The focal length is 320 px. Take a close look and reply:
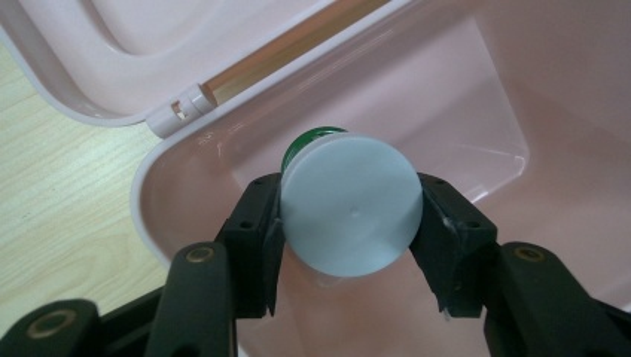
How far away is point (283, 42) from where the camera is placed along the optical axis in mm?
109

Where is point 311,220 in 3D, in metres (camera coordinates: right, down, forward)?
(-0.001, 0.012, 0.090)

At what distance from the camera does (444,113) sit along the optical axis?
238mm

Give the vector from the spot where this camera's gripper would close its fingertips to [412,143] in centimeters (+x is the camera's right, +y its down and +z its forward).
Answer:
(6.3, -3.4, 12.7)

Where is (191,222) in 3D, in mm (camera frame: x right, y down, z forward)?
(-55, 19, 141)

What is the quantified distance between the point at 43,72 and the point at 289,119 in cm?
14.1

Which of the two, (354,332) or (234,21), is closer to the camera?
(234,21)

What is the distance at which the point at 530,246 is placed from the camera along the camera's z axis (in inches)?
2.77

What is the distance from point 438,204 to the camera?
8.4 cm

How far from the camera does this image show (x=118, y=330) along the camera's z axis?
6.2 cm

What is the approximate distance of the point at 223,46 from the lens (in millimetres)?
116

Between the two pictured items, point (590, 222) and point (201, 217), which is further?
point (590, 222)

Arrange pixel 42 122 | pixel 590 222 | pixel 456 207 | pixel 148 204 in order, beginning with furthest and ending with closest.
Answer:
pixel 42 122, pixel 590 222, pixel 148 204, pixel 456 207

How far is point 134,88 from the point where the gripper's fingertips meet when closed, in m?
0.086

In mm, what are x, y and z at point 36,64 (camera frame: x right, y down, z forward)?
(-91, -37, 105)

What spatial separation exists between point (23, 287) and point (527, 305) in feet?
1.030

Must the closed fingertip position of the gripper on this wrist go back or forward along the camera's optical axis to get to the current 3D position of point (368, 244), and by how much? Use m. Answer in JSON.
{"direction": "back", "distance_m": 0.022}

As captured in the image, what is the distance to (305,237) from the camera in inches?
3.57

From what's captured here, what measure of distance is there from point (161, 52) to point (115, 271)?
19.2 centimetres

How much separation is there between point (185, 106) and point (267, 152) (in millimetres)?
132

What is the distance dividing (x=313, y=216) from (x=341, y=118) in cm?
15.2

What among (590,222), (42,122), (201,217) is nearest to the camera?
(201,217)

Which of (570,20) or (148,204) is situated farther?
(570,20)

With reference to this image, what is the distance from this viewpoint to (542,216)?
20.9 cm

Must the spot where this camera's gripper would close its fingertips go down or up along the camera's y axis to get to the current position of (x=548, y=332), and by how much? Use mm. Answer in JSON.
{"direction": "down", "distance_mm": 16}

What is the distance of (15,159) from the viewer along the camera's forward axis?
0.214m

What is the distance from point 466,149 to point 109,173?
261 millimetres
